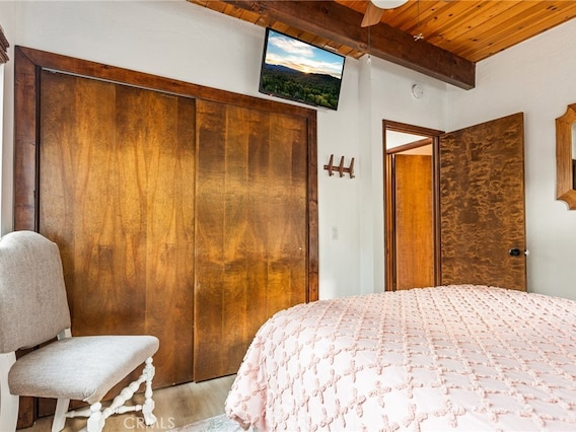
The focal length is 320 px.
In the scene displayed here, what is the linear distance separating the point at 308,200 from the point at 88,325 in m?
1.78

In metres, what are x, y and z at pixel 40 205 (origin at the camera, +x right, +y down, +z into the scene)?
(-1.44, -0.06, 1.93)

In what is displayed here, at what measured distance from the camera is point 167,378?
224 centimetres

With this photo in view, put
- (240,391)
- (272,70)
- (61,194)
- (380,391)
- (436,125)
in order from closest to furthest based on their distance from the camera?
1. (380,391)
2. (240,391)
3. (61,194)
4. (272,70)
5. (436,125)

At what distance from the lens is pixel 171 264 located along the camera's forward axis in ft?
7.45

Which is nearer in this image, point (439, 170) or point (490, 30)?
point (490, 30)

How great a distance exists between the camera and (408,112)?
10.5ft

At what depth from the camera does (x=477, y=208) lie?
2.96m

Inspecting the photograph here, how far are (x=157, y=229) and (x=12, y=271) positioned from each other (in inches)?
32.5

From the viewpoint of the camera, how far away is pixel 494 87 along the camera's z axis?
2968 mm

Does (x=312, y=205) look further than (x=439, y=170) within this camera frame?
No

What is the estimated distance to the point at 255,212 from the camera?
2.55m

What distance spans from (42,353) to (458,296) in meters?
2.13

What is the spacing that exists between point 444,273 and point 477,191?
899 millimetres

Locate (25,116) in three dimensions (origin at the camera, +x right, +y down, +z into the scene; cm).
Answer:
(-146, -56, 185)

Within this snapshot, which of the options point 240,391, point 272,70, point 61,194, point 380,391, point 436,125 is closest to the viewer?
point 380,391

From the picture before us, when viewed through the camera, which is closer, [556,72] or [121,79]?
[121,79]

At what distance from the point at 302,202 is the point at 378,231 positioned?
0.79 m

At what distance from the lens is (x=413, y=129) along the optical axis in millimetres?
3228

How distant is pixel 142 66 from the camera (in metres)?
2.18

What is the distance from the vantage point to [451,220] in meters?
3.21

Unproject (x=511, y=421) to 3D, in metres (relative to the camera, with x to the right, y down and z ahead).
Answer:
(0.46, 0.42, 0.64)

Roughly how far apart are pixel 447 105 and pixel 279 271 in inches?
100
